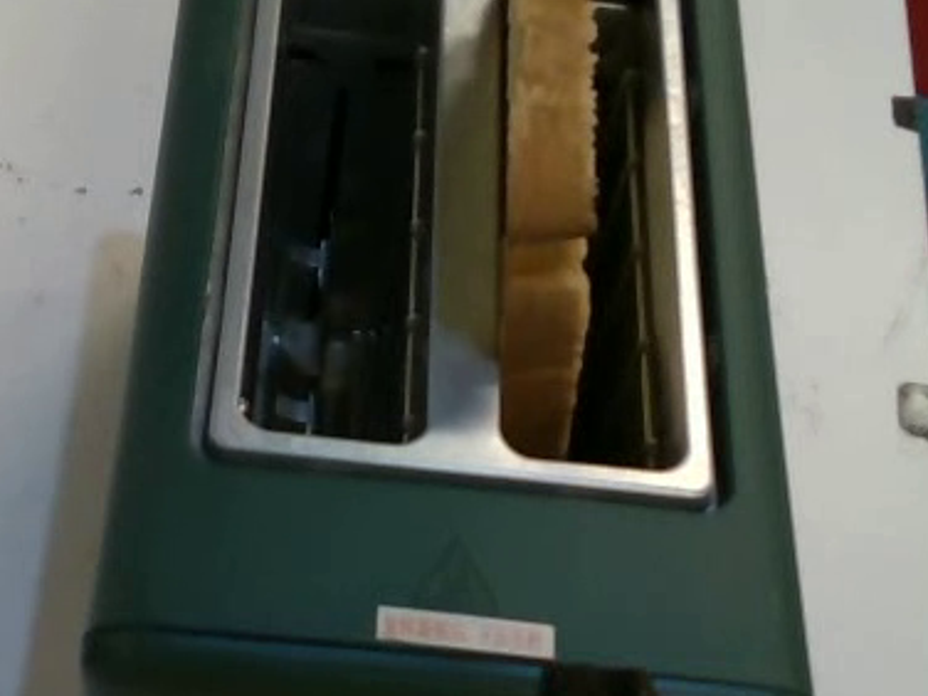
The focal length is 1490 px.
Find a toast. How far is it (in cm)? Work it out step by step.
Pixel: (546, 176)
Opposite edges: (505, 179), (596, 180)
Span in pixels = √((596 − 505)² + (180 − 179)²) = 91 px
Physical span ≈ 1.5 cm
Distance = focal length × physical span / span in pixels = 1490 × 1.5 / 91 = 24.6 cm
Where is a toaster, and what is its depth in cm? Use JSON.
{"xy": [285, 645], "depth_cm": 24.5}
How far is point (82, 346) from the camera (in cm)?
45.7
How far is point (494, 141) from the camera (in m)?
0.302
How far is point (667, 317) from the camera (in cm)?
29.1
